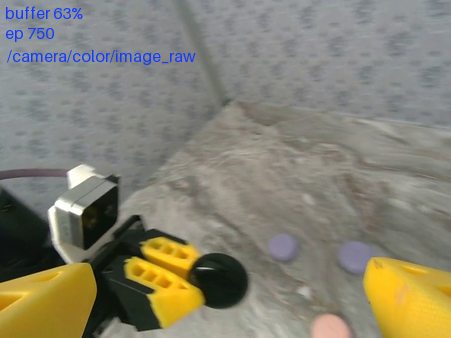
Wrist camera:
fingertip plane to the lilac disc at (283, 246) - 290mm.
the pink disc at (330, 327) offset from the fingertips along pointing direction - 160mm.
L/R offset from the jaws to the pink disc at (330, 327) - Right 134mm.
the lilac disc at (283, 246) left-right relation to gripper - Right.
